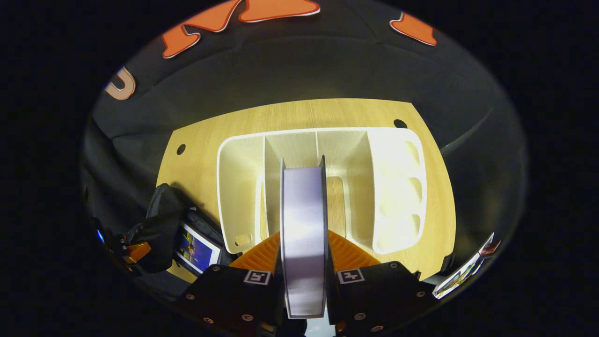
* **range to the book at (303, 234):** 12cm.
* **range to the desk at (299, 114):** 44cm.
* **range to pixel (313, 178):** 14cm.
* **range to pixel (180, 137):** 50cm.
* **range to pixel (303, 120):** 43cm.
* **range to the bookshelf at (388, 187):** 20cm.
